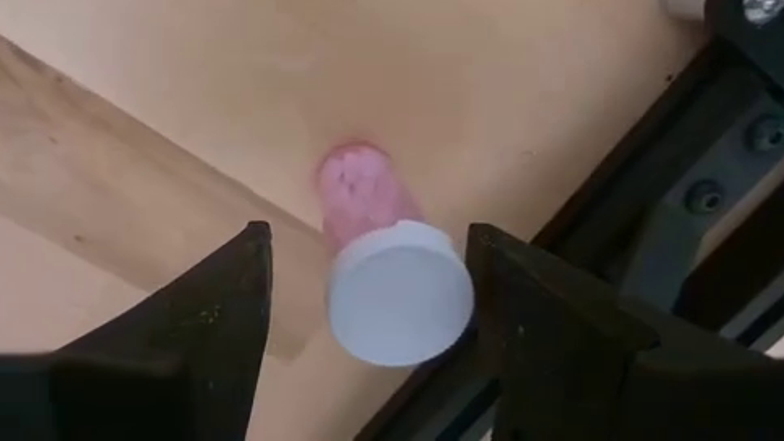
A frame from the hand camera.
Prompt: A cursor meant for the white cap located at [396, 294] was placed on the black metal rail located at [721, 184] by mistake. Which direction, as seen in this photo, corrects it: right or left?
[A] right [B] left
Response: B

Prompt: From the camera's view, to catch the white cap located at [396, 294] before it topples sideways into the black metal rail located at [721, 184], put the support on its right or left side?
[A] right [B] left
Response: A

Prompt: Suppose a depth sensor read the white cap located at [396, 294] as exactly as far away as the black metal rail located at [721, 184], and the reading for the black metal rail located at [721, 184] was accurate. Was the reading for the white cap located at [396, 294] too low or too high?
[A] too high [B] too low
Response: A

Prompt: Dragging both straight at the camera, does the white cap located at [396, 294] reach it before the black metal rail located at [721, 184]?
[A] no [B] yes
Response: B

